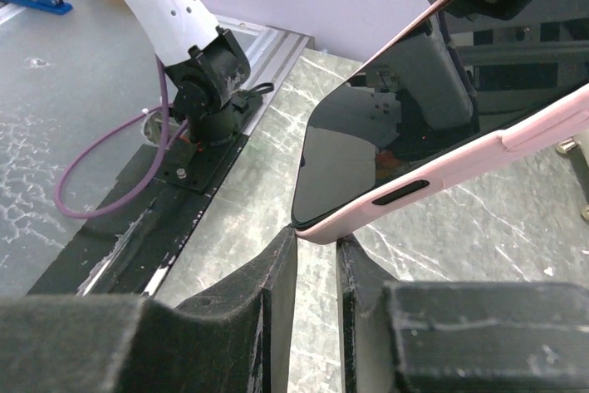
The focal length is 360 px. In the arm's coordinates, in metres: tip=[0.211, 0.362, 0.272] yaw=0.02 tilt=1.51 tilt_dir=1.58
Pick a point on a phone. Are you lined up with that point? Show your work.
Phone: pixel (483, 85)
Spot straight below the gripper: (319, 237)
Error right in the picture: about 0.037 m
Error up in the picture: about 0.005 m
Picture right, in the arm's axes = (cos(yaw), sin(yaw)) = (cos(0.02), sin(0.02)) = (1.000, 0.020)
Picture up, in the arm's axes = (-sin(yaw), cos(yaw)) = (-0.020, 1.000)
Move = error right * picture right + error up * picture up = 0.037 * (1.000, 0.020) + 0.005 * (-0.020, 1.000) = (0.037, 0.006) m
New position = tip + move = (0.211, 0.362) + (0.037, 0.006) = (0.248, 0.368) m
Length of the move = sqrt(0.037^2 + 0.006^2) = 0.037 m
Lined up (within 0.02 m)? 0.037 >= 0.02, so no
